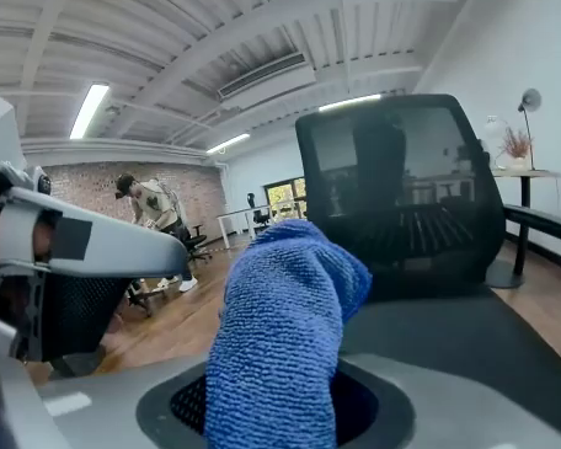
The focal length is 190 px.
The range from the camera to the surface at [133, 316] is 141.7 cm.
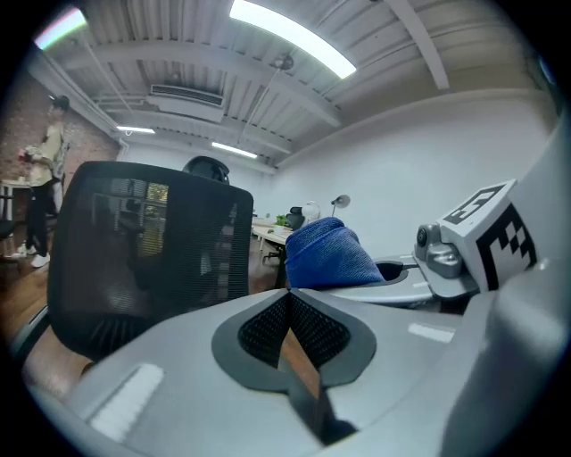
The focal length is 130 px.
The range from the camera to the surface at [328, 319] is 6.8 cm.
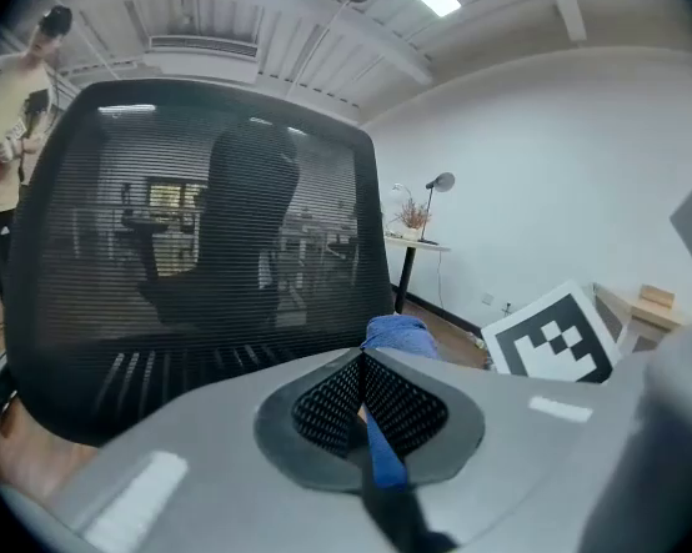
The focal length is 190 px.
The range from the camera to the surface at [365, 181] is 26.5 cm.
